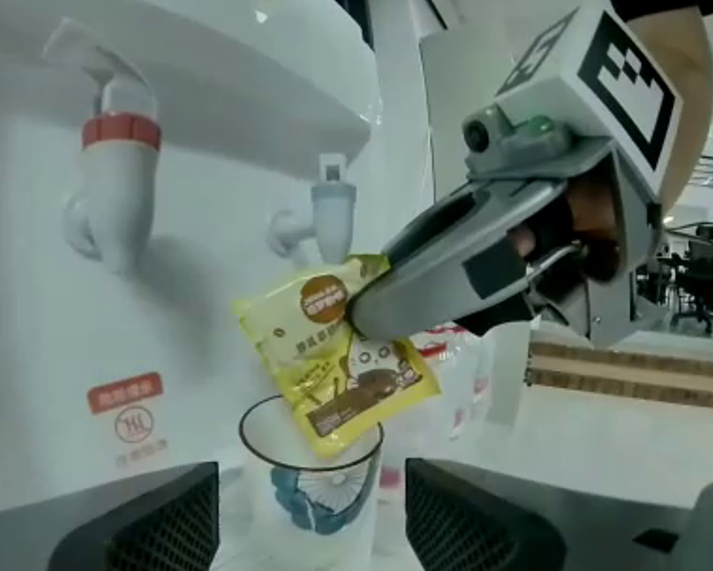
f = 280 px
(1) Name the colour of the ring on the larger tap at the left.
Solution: Red
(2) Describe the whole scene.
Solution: A gripper holds a yellow packet above a cup with a dark rim and a blue and white flower design. Behind them is a white water dispenser with two taps, and part of a room with office chairs is visible at the right.
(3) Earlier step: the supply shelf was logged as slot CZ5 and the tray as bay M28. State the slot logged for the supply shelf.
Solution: CZ5
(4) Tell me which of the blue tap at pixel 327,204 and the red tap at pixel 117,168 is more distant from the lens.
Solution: the blue tap
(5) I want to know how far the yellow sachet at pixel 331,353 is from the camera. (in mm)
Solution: 142 mm
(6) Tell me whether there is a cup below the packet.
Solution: Yes, there is a cup below the packet.
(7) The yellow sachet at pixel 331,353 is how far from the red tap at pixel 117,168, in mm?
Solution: 120 mm
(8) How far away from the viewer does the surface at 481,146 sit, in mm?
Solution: 154 mm
